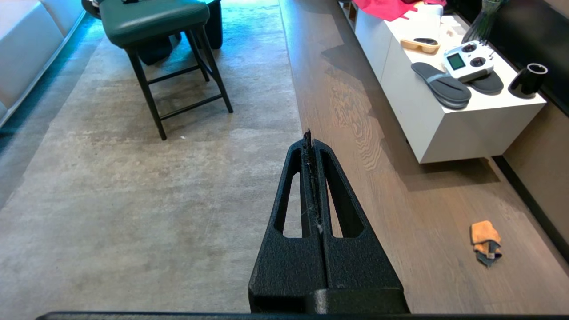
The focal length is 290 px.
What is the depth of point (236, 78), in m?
1.858
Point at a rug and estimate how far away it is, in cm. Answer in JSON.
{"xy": [135, 212], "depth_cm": 128.6}
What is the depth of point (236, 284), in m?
1.080
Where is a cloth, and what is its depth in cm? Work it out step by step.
Location: (485, 238)
Edge pixels: (480, 221), (493, 262)
Size in pixels = √((493 − 480)² + (262 − 221)²) = 43 px
Physical size ≈ 16.3 cm
Distance from the camera = focal length × physical size ÷ size in pixels = 290 × 16.3 ÷ 43 = 109.9 cm
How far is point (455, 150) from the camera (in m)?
1.195
